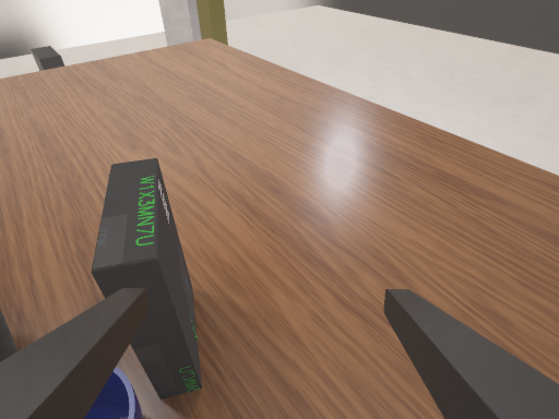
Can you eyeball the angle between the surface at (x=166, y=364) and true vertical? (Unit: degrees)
0
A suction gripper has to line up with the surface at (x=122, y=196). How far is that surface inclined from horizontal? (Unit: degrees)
0
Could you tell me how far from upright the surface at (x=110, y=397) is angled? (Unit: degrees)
10
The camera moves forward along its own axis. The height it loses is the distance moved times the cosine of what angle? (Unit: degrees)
50
